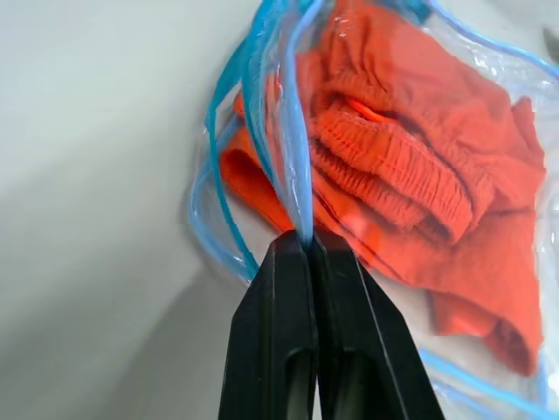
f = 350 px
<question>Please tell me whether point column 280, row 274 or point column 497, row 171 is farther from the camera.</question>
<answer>Depth comparison of point column 280, row 274 and point column 497, row 171: the farther is point column 497, row 171.</answer>
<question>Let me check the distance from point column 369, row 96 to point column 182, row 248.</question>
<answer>Point column 369, row 96 and point column 182, row 248 sit about 10.4 cm from each other.</answer>
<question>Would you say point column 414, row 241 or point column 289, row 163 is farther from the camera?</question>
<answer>Comparing point column 289, row 163 and point column 414, row 241, the more distant object is point column 414, row 241.</answer>
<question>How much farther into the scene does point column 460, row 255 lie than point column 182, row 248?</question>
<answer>Along the depth axis, point column 460, row 255 lies beyond point column 182, row 248 by 2.3 cm.</answer>
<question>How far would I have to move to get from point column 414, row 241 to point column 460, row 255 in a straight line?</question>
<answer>The direct distance between point column 414, row 241 and point column 460, row 255 works out to 2.4 cm.</answer>
